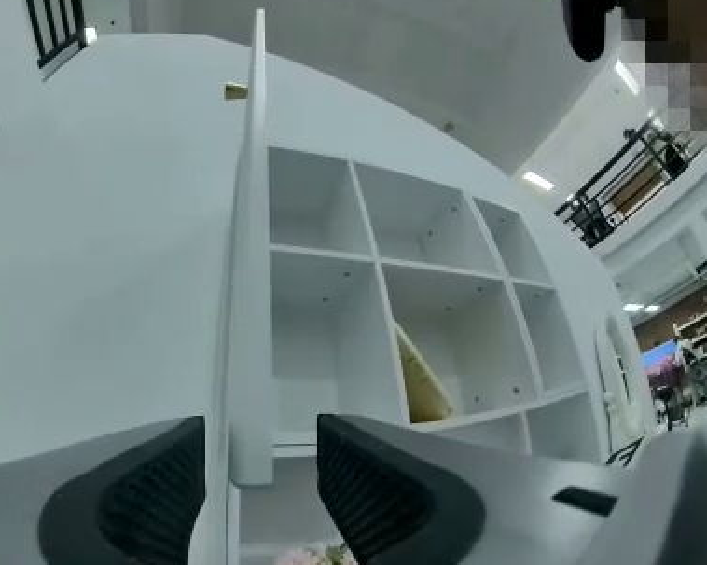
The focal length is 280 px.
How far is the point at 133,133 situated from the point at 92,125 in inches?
8.42

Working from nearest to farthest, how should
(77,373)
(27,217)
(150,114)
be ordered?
(77,373)
(27,217)
(150,114)

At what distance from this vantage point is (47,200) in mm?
519

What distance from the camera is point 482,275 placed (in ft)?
2.437

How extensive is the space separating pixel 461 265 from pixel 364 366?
1.671 ft

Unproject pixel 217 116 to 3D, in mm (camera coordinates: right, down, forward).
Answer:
(-556, -751, 1030)

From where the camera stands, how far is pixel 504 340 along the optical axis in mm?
752

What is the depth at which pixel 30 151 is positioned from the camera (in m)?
0.551

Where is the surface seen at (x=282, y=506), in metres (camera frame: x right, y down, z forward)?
(-0.118, 0.474, 0.488)

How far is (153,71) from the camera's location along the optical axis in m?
1.077

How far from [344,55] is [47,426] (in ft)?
17.322

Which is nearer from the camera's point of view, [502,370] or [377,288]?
[377,288]

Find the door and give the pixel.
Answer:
(250, 237)

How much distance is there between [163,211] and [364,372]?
71.5cm

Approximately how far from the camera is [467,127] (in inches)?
197.43

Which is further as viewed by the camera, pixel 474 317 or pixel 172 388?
pixel 474 317

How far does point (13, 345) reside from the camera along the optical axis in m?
0.340

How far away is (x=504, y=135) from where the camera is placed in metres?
5.068
